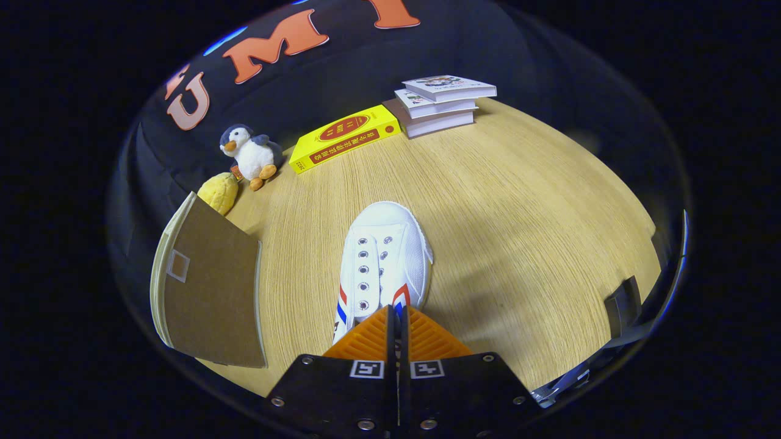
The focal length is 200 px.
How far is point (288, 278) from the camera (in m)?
0.249
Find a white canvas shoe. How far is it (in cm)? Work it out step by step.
Position in the image: (385, 262)
Endpoints: (340, 269), (429, 280)
Apparent span = sqrt((429 - 340)^2 + (280 - 269)^2) = 90 px
Physical span ≈ 7.8 cm
Depth = focal length * physical span / apparent span = 200 * 7.8 / 90 = 17.3 cm
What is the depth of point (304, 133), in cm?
63.1
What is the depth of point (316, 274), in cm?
23.9
